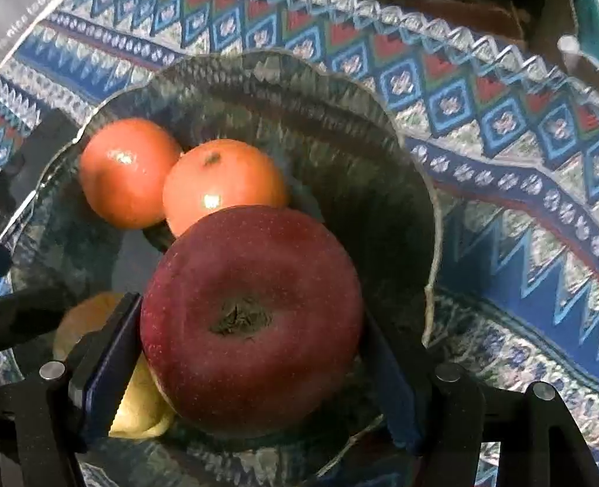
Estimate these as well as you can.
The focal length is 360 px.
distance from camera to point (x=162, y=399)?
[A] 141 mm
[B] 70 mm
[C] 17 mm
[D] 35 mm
A
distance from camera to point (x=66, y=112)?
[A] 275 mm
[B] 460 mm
A
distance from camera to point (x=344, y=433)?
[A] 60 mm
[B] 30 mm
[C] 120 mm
C
